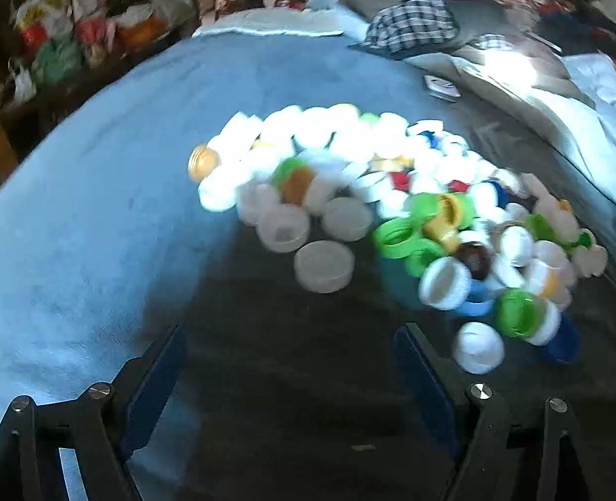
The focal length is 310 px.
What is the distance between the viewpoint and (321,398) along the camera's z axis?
0.130m

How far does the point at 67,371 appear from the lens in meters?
0.118

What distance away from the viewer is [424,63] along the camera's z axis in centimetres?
56.7

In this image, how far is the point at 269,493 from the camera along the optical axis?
9.7 centimetres

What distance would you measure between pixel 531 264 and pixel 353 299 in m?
0.138

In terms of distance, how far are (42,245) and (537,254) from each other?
1.255 feet

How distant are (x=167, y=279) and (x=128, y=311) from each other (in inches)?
1.21

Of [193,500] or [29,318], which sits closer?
[193,500]

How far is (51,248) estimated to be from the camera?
170mm

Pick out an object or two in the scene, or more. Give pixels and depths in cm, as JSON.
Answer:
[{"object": "matt blue cloth bedspread", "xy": [97, 220], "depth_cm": 19.3}]

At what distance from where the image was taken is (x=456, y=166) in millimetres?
255

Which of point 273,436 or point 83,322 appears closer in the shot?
point 273,436

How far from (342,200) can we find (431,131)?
0.562 ft

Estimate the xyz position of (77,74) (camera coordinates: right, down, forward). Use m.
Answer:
(-0.894, -0.702, 0.796)

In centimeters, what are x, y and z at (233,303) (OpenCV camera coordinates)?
(-4.1, 2.9, 16.3)

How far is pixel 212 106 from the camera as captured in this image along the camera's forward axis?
0.325m

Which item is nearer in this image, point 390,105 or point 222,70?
point 390,105

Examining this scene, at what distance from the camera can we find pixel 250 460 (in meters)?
0.106
